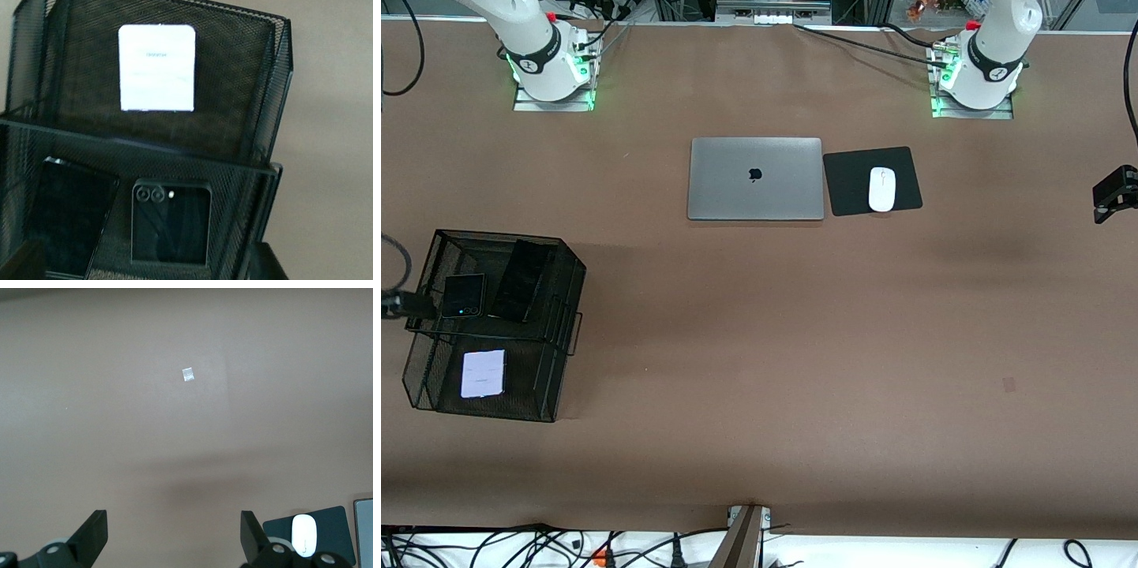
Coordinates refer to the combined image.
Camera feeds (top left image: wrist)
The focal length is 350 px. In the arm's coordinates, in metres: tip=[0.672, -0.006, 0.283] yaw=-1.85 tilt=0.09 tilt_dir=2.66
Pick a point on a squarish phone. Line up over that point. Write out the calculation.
Squarish phone: pixel (171, 222)
Where the gripper would land: (167, 126)
Gap right in the picture ≈ 0.007 m
Gap up in the picture ≈ -0.059 m
Picture right, in the arm's axes = (cos(yaw), sin(yaw)) = (cos(-1.85), sin(-1.85)) = (-0.276, -0.961)
Picture up, in the arm's axes = (-sin(yaw), cos(yaw)) = (0.961, -0.276)
Move = gap right × picture right + gap up × picture up = 0.007 × (-0.276, -0.961) + (-0.059) × (0.961, -0.276) = (-0.059, 0.010) m
Target = tip + move = (0.672, -0.006) + (-0.059, 0.010) = (0.613, 0.004) m
Distance to move = √((-0.059)² + 0.010²) = 0.060 m
Lined up before the move (within 0.02 m)? 0.060 ≥ 0.02, so no
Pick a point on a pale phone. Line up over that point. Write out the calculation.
Pale phone: pixel (156, 67)
Where the gripper would land: (167, 126)
Gap right in the picture ≈ -0.007 m
Gap up in the picture ≈ 0.076 m
Picture right, in the arm's axes = (cos(yaw), sin(yaw)) = (cos(-1.85), sin(-1.85)) = (-0.276, -0.961)
Picture up, in the arm's axes = (-sin(yaw), cos(yaw)) = (0.961, -0.276)
Move = gap right × picture right + gap up × picture up = -0.007 × (-0.276, -0.961) + 0.076 × (0.961, -0.276) = (0.075, -0.014) m
Target = tip + move = (0.672, -0.006) + (0.075, -0.014) = (0.747, -0.020) m
Distance to move = √(0.075² + (-0.014)²) = 0.076 m
Lined up before the move (within 0.02 m)? 0.076 ≥ 0.02, so no
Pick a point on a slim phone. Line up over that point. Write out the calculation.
Slim phone: pixel (70, 234)
Where the gripper would land: (167, 126)
Gap right in the picture ≈ -0.087 m
Gap up in the picture ≈ -0.074 m
Picture right, in the arm's axes = (cos(yaw), sin(yaw)) = (cos(-1.85), sin(-1.85)) = (-0.276, -0.961)
Picture up, in the arm's axes = (-sin(yaw), cos(yaw)) = (0.961, -0.276)
Move = gap right × picture right + gap up × picture up = -0.087 × (-0.276, -0.961) + (-0.074) × (0.961, -0.276) = (-0.047, 0.104) m
Target = tip + move = (0.672, -0.006) + (-0.047, 0.104) = (0.625, 0.098) m
Distance to move = √((-0.047)² + 0.104²) = 0.114 m
Lined up before the move (within 0.02 m)? 0.114 ≥ 0.02, so no
